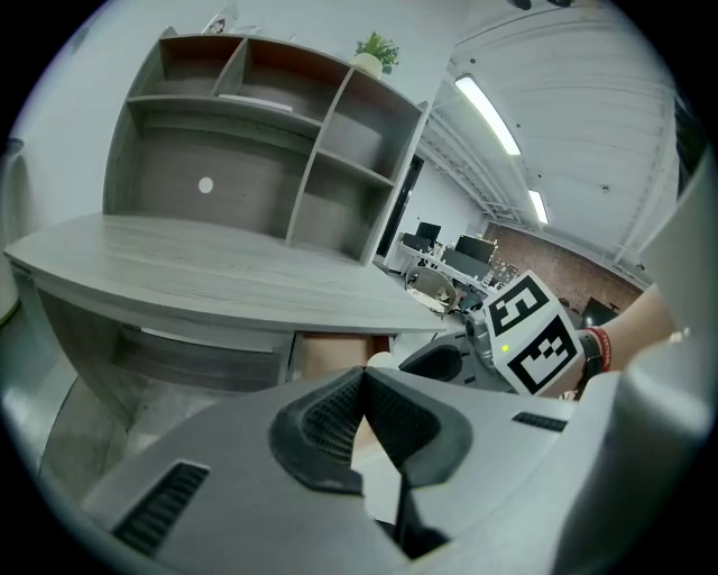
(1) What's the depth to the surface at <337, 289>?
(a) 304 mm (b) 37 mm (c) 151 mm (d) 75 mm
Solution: (a)
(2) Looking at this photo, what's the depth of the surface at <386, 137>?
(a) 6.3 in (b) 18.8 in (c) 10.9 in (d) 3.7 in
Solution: (b)
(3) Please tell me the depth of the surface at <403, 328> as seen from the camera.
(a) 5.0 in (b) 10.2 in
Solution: (b)
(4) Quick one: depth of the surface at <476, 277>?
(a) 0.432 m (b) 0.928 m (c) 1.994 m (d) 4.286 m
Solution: (c)
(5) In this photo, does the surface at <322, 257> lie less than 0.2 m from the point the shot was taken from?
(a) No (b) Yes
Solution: (a)
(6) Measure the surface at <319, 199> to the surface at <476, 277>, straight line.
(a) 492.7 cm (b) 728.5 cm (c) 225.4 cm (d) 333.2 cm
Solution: (c)
